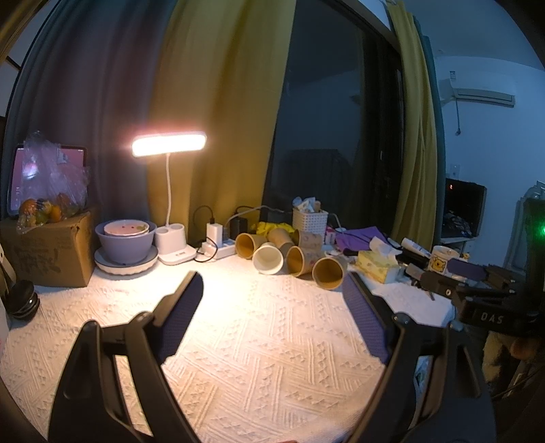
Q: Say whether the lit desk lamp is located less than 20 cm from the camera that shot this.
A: no
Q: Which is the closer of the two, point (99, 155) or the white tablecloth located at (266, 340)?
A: the white tablecloth located at (266, 340)
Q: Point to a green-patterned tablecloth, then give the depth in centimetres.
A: not visible
